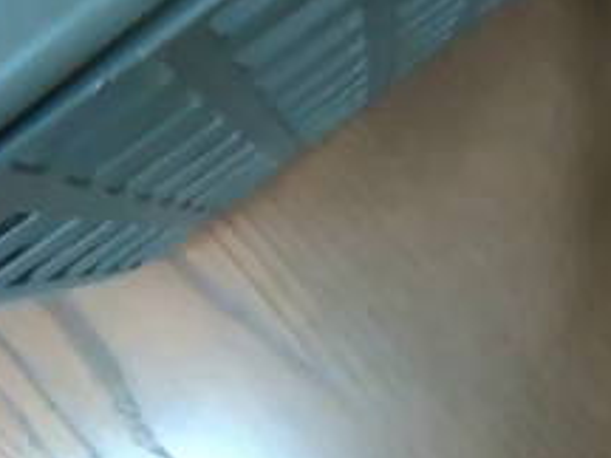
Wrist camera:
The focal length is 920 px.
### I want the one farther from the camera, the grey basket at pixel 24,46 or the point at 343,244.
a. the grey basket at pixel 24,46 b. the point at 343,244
b

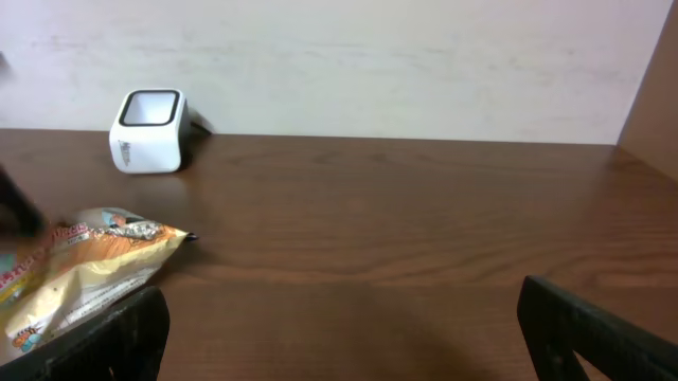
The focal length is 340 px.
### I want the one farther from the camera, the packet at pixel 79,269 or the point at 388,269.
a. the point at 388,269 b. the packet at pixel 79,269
a

